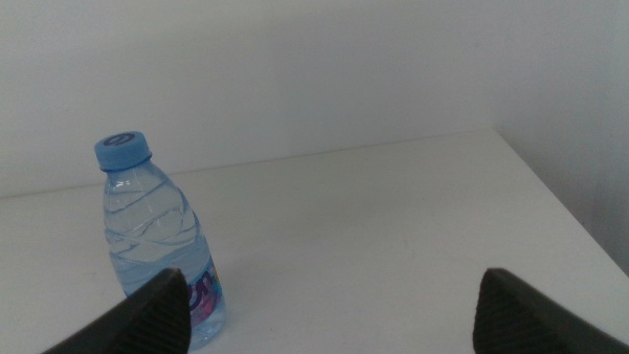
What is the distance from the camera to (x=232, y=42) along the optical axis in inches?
22.41

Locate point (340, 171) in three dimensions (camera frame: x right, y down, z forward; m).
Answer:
(0.033, -0.007, 0.591)

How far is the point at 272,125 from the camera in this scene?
61.9 cm

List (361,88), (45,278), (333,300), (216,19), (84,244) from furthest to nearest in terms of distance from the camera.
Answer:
(361,88)
(216,19)
(84,244)
(45,278)
(333,300)

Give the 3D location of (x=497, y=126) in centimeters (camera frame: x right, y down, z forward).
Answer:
(23.8, -6.6, 62.5)

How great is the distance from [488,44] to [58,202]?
23.11 inches

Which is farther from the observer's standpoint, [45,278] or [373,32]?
[373,32]

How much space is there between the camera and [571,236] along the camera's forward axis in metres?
0.41

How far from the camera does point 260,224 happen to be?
19.75 inches

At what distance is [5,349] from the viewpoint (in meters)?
0.38

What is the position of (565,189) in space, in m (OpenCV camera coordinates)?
(0.347, 0.017, 0.667)

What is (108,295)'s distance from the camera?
42.4 cm

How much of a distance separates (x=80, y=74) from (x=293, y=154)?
0.29 metres

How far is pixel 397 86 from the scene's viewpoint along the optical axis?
0.60 meters

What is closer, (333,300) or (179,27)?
(333,300)

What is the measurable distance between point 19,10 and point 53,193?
243 millimetres

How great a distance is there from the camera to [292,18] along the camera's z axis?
1.830 ft

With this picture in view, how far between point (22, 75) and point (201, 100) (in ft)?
0.73

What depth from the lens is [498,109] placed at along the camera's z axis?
615 millimetres

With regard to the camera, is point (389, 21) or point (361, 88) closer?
point (389, 21)

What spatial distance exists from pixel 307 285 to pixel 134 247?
0.493 feet

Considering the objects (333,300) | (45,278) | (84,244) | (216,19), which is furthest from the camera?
(216,19)

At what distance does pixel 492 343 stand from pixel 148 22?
55.2cm
